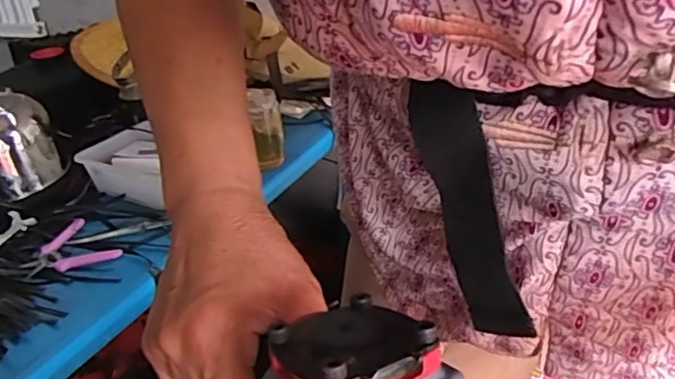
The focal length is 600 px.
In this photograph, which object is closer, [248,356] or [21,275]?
[248,356]

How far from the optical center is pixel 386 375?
0.615ft

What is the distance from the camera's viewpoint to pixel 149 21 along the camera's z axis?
0.333m

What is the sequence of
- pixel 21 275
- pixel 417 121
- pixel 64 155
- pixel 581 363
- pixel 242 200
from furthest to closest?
pixel 64 155 > pixel 21 275 > pixel 581 363 > pixel 242 200 > pixel 417 121

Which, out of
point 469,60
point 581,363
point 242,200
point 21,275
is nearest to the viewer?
point 469,60

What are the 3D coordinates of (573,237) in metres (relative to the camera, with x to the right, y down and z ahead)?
(0.106, 0.023, 0.286)

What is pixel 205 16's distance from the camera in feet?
1.068

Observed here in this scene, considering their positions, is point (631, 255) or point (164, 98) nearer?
point (631, 255)

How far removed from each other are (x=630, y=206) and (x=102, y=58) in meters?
1.470

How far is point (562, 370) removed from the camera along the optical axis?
0.367 metres

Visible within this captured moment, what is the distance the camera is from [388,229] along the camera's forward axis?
37.2 centimetres

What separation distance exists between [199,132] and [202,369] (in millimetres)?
120

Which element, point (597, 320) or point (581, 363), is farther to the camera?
point (581, 363)

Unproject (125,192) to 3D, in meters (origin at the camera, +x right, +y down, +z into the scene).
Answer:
(-0.386, 0.006, 1.065)

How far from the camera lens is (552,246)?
290mm

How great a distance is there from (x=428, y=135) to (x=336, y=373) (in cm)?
11.5

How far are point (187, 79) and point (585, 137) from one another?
194 mm

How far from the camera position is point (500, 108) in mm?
247

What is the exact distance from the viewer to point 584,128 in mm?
233

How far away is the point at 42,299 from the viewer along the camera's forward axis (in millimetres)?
831

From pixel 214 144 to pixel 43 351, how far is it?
577 millimetres

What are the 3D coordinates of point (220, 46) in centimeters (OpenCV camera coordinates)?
(-6.4, -7.7, 32.5)

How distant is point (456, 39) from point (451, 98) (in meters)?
0.083
